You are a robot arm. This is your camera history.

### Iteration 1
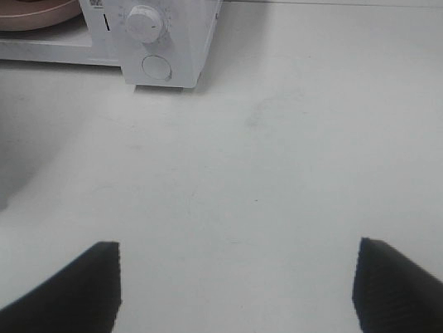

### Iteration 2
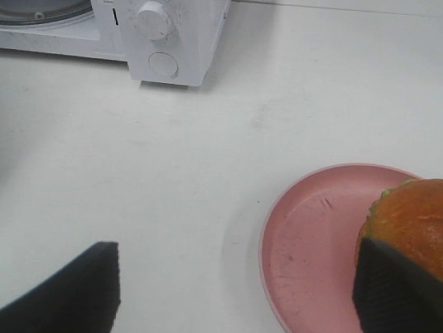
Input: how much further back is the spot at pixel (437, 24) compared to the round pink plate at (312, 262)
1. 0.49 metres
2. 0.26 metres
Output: 2. 0.26 metres

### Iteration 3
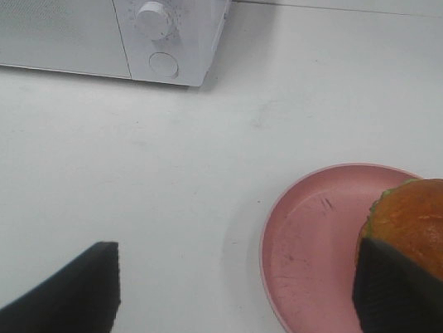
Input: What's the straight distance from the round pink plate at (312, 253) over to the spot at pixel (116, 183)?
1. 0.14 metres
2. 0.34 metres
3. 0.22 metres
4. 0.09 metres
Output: 3. 0.22 metres
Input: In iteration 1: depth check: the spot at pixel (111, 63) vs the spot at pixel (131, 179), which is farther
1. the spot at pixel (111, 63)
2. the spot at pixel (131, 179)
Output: 1. the spot at pixel (111, 63)
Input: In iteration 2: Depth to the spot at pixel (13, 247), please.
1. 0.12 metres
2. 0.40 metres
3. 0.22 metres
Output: 2. 0.40 metres
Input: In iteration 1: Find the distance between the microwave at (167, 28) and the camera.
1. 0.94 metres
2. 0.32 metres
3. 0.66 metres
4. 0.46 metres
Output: 4. 0.46 metres
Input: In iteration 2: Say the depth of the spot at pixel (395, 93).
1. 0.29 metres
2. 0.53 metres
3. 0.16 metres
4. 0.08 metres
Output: 2. 0.53 metres
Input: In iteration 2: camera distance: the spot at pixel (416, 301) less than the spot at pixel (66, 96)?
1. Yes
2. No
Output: 1. Yes
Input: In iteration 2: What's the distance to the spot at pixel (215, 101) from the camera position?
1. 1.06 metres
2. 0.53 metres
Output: 2. 0.53 metres
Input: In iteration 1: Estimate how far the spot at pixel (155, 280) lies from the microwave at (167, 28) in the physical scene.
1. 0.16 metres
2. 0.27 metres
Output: 2. 0.27 metres
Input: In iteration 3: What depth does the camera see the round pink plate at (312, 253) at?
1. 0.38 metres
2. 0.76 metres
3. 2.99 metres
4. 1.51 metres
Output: 1. 0.38 metres
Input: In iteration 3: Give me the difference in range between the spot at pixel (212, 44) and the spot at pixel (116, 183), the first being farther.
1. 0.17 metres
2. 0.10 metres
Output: 2. 0.10 metres
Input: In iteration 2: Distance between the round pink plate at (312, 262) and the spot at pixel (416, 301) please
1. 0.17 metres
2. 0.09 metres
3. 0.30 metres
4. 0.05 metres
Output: 3. 0.30 metres
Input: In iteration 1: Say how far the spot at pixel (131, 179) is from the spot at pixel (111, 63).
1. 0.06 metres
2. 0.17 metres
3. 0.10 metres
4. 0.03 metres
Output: 2. 0.17 metres
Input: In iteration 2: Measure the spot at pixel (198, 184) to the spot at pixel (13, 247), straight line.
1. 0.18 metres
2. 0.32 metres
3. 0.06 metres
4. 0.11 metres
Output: 1. 0.18 metres
